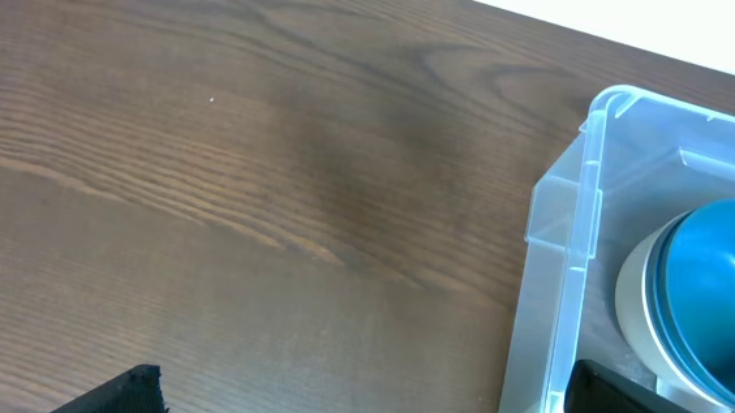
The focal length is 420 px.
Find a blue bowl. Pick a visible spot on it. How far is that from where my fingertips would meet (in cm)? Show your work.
Where the fingertips would meet: at (351, 385), depth ≈ 9.5 cm
Blue bowl: at (710, 280), depth ≈ 38.0 cm
Forward = object depth - fingertip depth = 38.0 - 9.5 = 28.5 cm
Right of the fingertips ≈ 32.3 cm
Down from the fingertips ≈ 0.7 cm
Total distance = √(forward² + right² + down²) = √(28.5² + 32.3² + 0.7²) = 43.1 cm
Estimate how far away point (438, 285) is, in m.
0.401
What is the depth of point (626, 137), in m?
0.350
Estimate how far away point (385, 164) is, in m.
0.431
